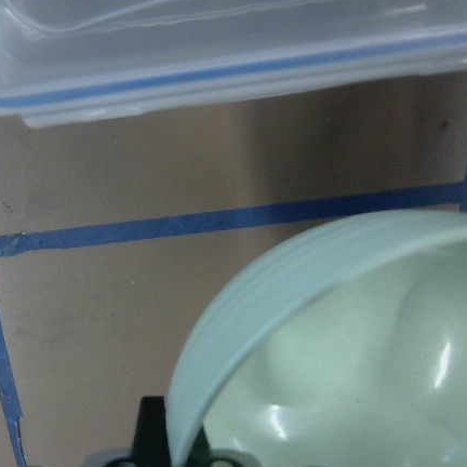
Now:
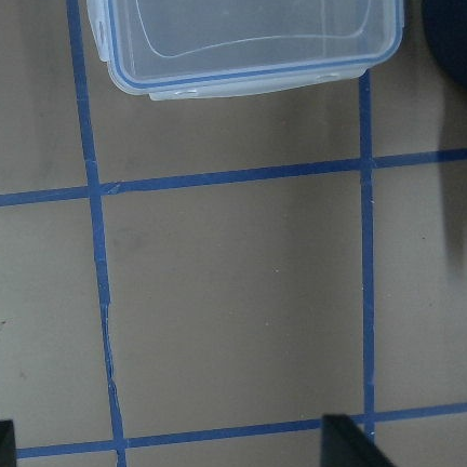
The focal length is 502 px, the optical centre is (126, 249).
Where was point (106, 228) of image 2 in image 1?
[2, 310]
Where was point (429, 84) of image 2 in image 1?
out of view
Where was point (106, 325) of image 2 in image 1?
[19, 445]
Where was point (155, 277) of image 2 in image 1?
[92, 380]
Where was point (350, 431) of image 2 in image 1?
on the gripper
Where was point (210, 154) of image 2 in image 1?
[183, 182]
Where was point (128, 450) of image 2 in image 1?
out of view
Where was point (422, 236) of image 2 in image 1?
out of view
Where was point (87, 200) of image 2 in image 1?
out of view
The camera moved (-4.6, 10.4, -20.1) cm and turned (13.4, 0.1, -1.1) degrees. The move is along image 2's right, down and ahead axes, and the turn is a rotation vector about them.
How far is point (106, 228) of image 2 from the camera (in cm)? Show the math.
Same point in image 1: (2, 310)
Lens distortion: small
Corrected for the turn = (2, 310) rotated by (-13.4, -0.1, 1.1) degrees = (-9, 432)
Disparity in y = 432 − 228 = 204 px
Pixels from centre = 432 − 249 = 183 px
Depth = (focal length × move down − pixels from centre × move ahead) / disparity = (502 × 10.4 − 183 × (-20.1)) / 204 = (5220.8 − (-3678.3)) / 204 = 8899.1 / 204 = 43.6 cm
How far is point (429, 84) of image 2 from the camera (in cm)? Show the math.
Same point in image 1: out of view, so can't triangulate
Depth ≈ 42.2 cm
